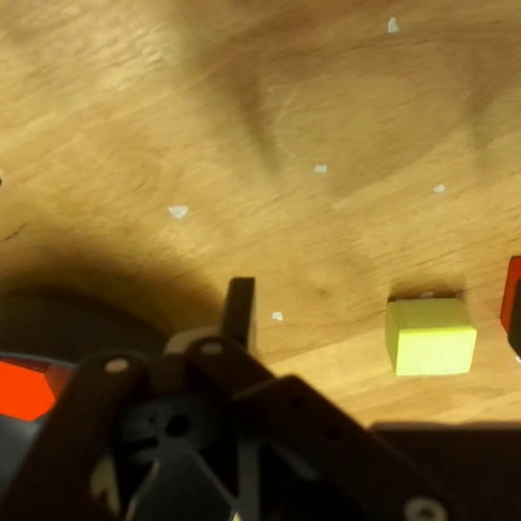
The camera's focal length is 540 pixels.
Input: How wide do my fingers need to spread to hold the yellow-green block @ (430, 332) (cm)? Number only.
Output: 4.0
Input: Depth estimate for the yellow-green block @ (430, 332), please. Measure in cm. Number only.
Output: 24.0
